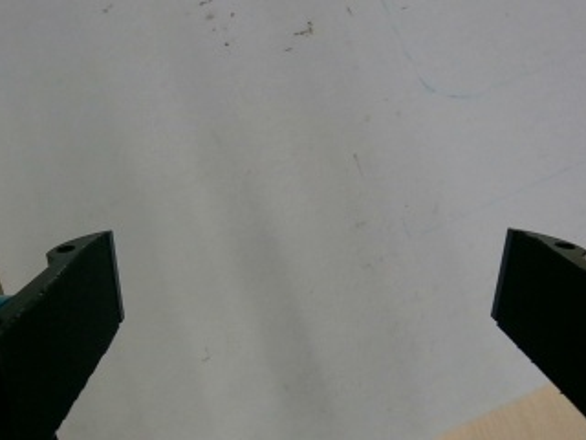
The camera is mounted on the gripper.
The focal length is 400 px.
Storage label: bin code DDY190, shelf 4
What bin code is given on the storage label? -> The bin code is DDY190.
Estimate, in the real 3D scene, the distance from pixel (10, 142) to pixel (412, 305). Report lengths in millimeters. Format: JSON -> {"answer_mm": 278}
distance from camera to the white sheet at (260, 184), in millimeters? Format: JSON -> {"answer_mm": 257}
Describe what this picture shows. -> Two dark gripper jaws are spread apart over a whitish surface with small dark marks and a faint blue line, and a bit of light brown surface shows at the lower right.
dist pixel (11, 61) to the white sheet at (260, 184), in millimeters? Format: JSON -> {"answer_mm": 179}
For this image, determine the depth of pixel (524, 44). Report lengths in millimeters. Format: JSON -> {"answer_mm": 291}
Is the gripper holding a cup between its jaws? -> No, there is nothing between the jaws.
